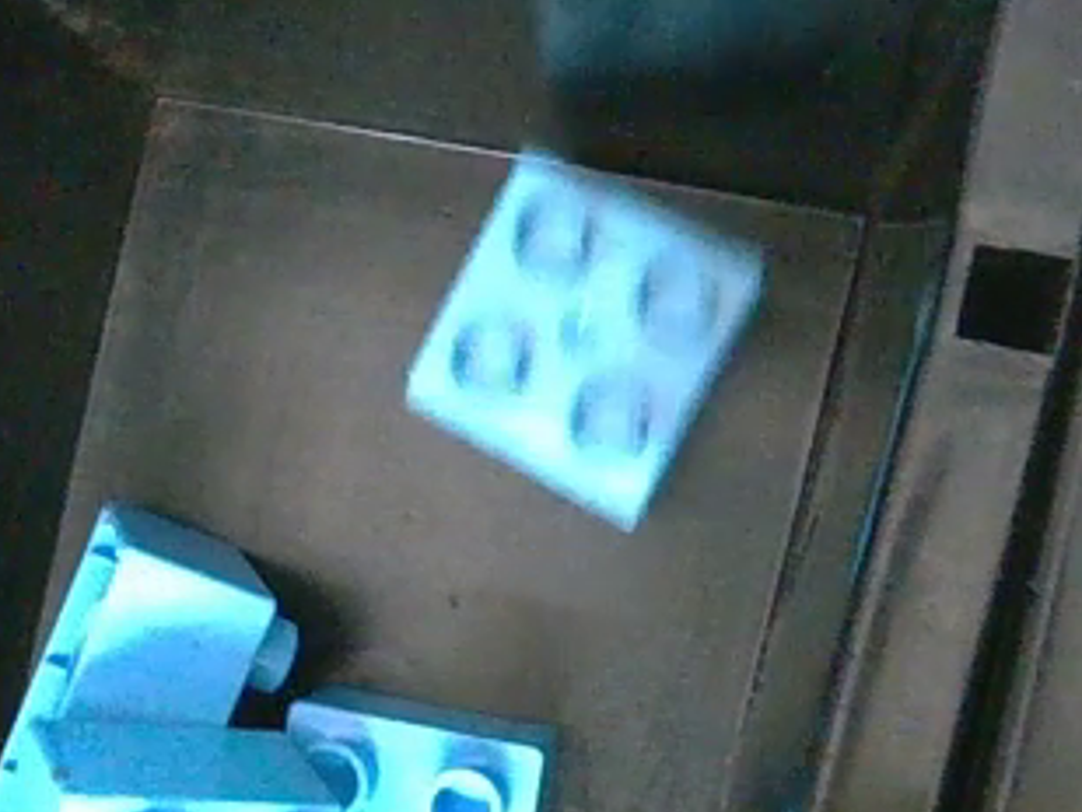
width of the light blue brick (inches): 1.2
